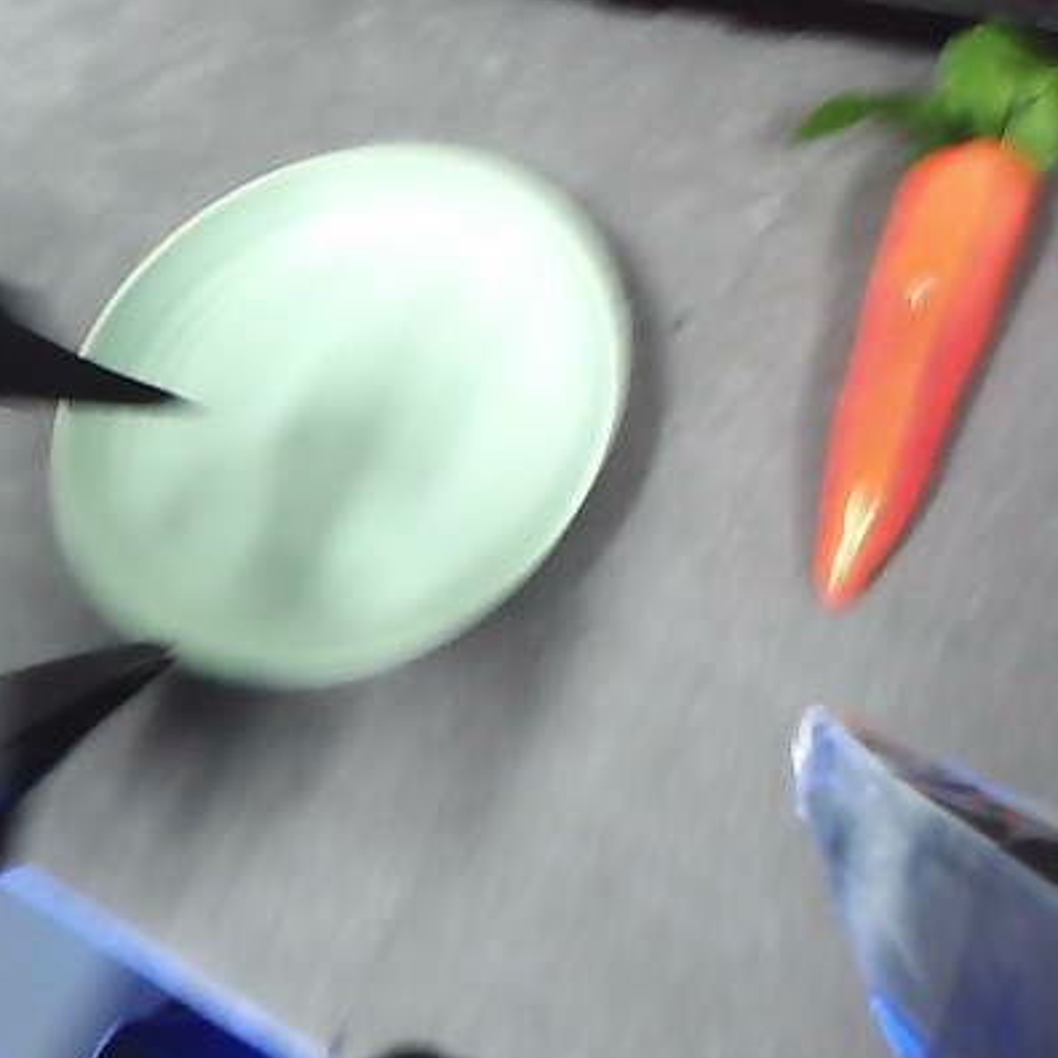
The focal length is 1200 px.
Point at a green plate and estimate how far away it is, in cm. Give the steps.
Pixel: (388, 324)
Edges: (205, 668), (473, 153)
Apparent size = √((473 - 205)² + (668 - 153)²) = 581 px
True size ≈ 20.1 cm
Distance from the camera = focal length · true size / apparent size = 1200 · 20.1 / 581 = 41.5 cm
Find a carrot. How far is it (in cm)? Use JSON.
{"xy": [1000, 110], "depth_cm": 37.3}
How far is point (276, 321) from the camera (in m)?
0.45
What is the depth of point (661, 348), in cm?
40.2
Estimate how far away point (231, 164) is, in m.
0.49
